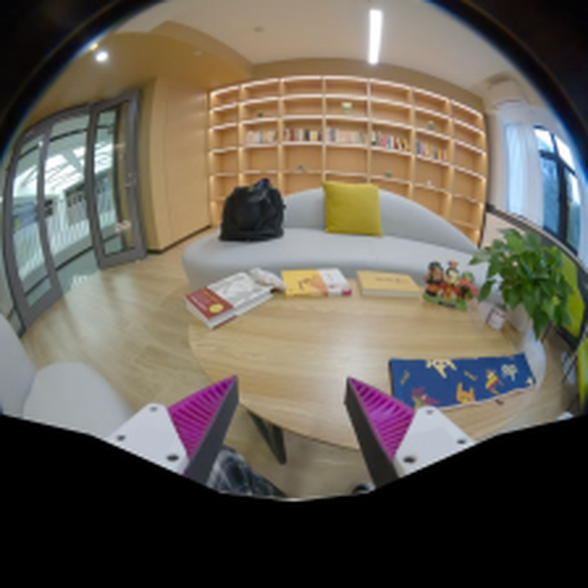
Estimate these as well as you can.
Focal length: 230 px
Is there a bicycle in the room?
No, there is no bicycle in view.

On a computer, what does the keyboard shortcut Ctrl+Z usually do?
Undoes the last action

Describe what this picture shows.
A two-jawed gripper faces a wooden table holding books, a plant and a patterned cloth, with a sofa and a large lit bookshelf behind it.

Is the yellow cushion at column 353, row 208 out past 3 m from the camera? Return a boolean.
false

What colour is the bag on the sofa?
Black

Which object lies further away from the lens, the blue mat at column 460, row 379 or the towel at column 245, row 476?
blue mat

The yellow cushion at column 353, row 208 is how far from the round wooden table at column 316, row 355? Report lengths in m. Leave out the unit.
1.25

